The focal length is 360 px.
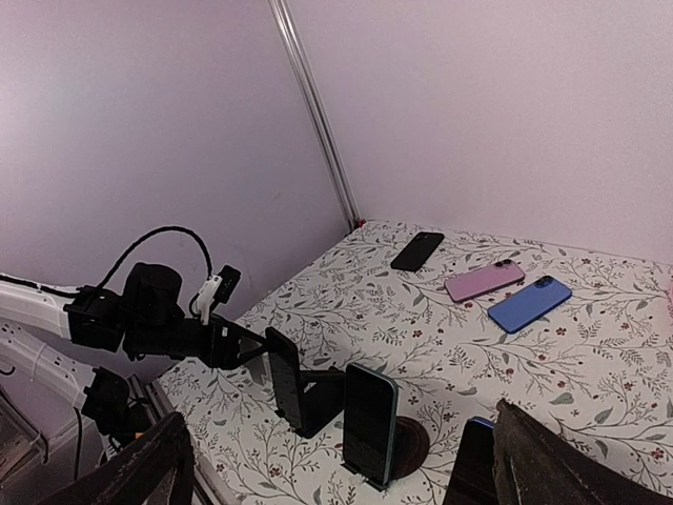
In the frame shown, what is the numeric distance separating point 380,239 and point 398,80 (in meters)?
0.393

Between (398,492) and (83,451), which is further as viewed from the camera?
(83,451)

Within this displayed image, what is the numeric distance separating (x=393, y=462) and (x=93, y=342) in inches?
16.44

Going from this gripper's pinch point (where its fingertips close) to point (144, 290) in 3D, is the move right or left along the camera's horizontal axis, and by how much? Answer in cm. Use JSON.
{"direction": "left", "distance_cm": 24.2}

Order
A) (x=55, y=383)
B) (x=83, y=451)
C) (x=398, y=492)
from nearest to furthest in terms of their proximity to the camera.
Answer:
(x=398, y=492) < (x=55, y=383) < (x=83, y=451)

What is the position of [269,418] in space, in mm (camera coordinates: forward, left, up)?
(506, 105, -259)

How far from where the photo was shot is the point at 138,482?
0.063 m

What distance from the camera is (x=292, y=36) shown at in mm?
819

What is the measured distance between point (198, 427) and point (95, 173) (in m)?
0.525

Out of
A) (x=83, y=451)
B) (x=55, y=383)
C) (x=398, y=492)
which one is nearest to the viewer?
(x=398, y=492)

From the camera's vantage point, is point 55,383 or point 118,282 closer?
point 55,383

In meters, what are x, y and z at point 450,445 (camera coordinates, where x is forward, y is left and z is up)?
(0.381, -0.138, -0.240)

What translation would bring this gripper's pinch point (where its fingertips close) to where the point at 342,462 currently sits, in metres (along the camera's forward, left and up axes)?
(0.313, -0.004, -0.221)

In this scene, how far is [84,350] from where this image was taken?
24.33 inches

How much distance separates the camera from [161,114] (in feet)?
2.185

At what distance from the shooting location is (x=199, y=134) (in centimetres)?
73.3

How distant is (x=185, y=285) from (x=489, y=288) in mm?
643

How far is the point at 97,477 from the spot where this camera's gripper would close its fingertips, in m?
0.066

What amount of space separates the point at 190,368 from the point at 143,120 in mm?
529

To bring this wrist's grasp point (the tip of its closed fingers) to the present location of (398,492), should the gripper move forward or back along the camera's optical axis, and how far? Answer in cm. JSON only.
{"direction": "forward", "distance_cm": 25.4}

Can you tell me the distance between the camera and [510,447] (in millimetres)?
82

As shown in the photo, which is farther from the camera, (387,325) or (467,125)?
(467,125)

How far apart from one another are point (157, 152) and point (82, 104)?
197mm

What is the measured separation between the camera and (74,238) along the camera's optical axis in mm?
586

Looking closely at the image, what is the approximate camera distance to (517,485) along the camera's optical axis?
7.6cm

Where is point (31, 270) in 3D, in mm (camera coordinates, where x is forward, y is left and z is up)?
(529, 609, -41)

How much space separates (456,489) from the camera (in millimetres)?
270
